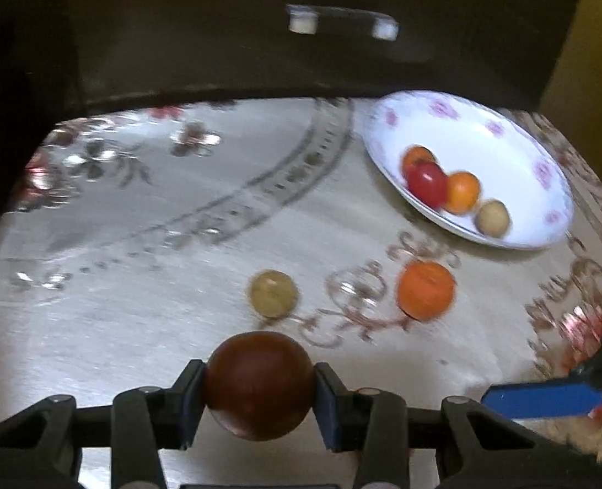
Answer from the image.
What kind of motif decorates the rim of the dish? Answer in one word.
Flowers
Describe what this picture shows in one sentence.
A black gripper holds a dark red round object above a patterned, light-coloured tablecloth, with a few small round fruit-like items lying on the cloth and in a white dish.
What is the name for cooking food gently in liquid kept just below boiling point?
Simmering
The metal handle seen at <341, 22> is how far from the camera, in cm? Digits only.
30.1
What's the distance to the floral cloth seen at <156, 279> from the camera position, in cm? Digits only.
22.6
